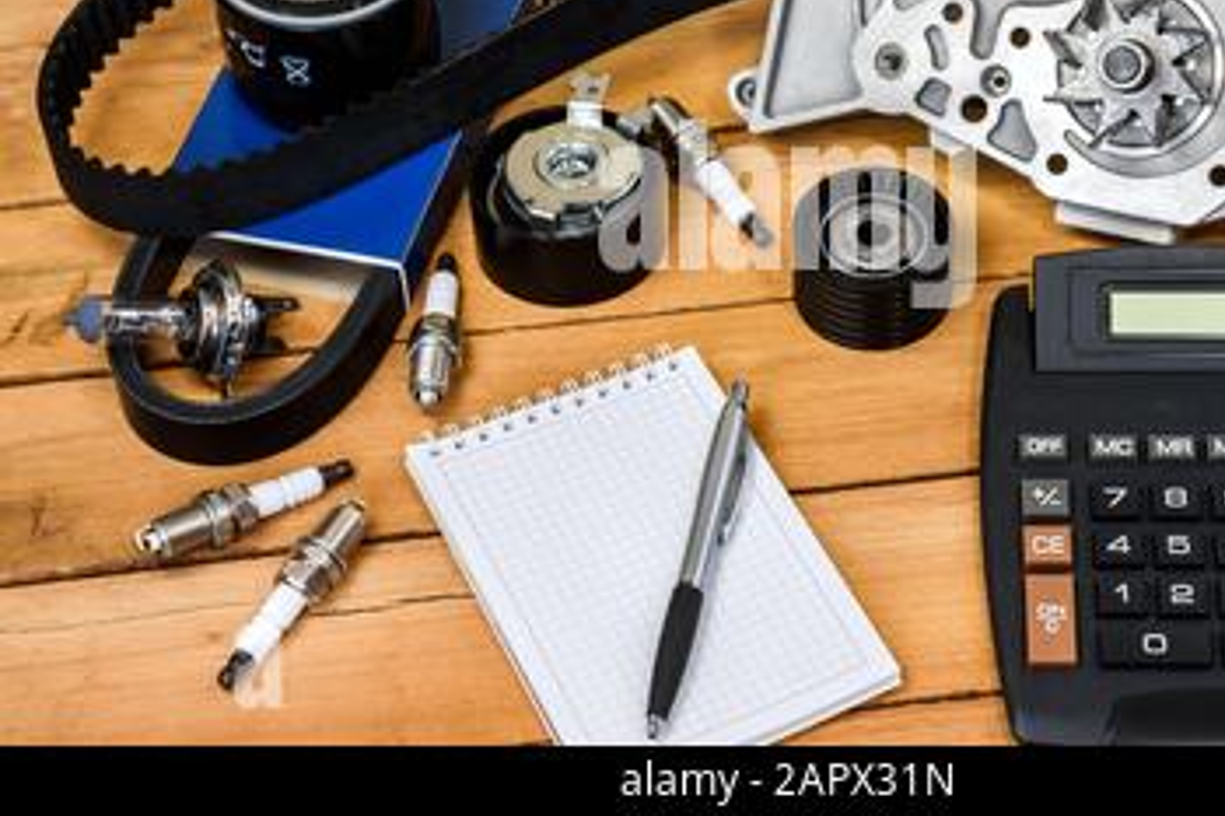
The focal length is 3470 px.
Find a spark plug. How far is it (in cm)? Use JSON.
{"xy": [232, 513], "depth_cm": 114.7}
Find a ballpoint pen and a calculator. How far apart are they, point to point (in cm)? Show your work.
Ballpoint pen: pixel (701, 555), depth ≈ 112.9 cm
Calculator: pixel (1205, 506), depth ≈ 113.0 cm
Gap across the image ≈ 16.5 cm
Depth gap = 113.0 − 112.9 = 0.1 cm
Total distance = √(gap across the image² + depth gap²) = √(16.5² + 0.1²) = 16.5 cm
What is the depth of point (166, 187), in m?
1.210
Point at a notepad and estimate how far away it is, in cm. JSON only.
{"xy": [621, 555], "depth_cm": 114.2}
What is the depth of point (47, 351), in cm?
121.5
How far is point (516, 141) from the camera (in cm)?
122.3
